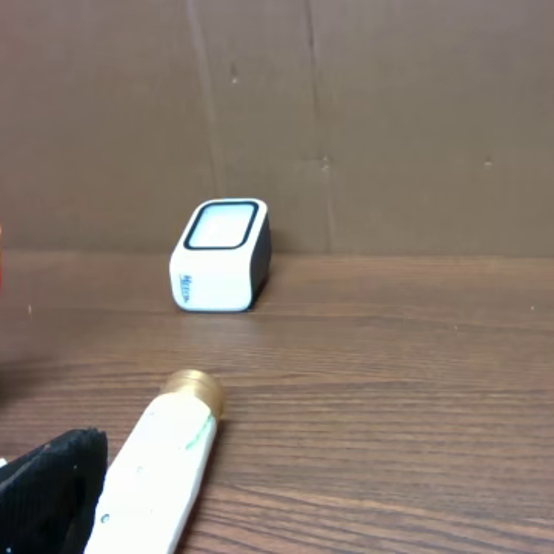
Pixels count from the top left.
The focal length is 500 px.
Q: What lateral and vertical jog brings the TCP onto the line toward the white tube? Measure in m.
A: 0.111 m to the left, 0.158 m down
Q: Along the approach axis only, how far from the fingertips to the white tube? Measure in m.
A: about 0.142 m
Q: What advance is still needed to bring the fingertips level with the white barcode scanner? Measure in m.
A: about 0.411 m
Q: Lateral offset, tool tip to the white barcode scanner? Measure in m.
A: 0.130 m to the left
